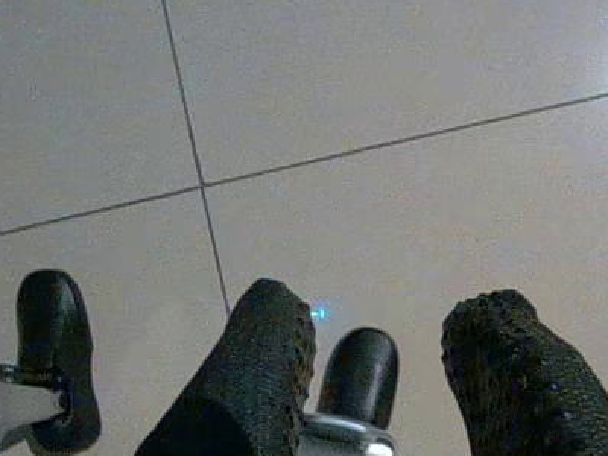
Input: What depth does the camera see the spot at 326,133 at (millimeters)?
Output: 636
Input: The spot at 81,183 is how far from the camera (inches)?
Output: 25.9
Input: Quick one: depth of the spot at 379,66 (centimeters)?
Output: 63.4
